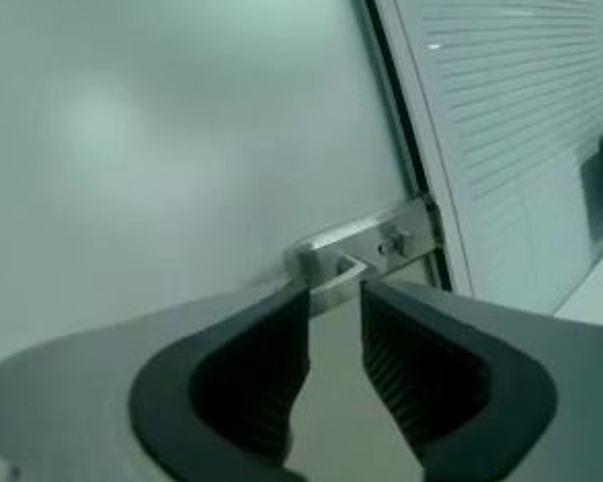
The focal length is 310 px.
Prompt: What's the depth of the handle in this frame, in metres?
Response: Roughly 0.331 m

